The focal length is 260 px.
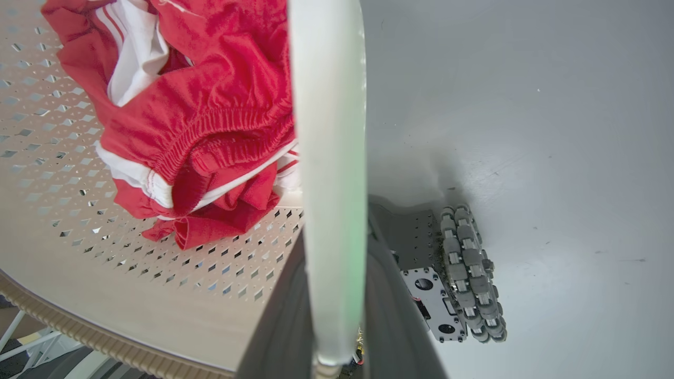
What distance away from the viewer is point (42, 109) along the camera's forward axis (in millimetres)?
195
